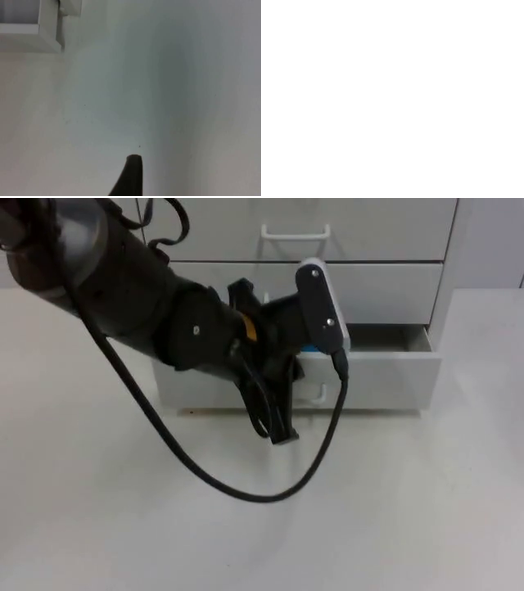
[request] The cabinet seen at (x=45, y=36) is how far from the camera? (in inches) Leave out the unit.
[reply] 12.4
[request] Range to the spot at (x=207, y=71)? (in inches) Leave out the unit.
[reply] 14.2
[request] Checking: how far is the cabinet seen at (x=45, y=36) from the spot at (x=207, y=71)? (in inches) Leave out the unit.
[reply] 8.9
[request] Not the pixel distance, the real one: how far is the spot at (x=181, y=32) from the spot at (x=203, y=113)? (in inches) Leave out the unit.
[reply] 4.8
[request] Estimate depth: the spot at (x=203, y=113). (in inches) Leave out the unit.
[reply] 14.0
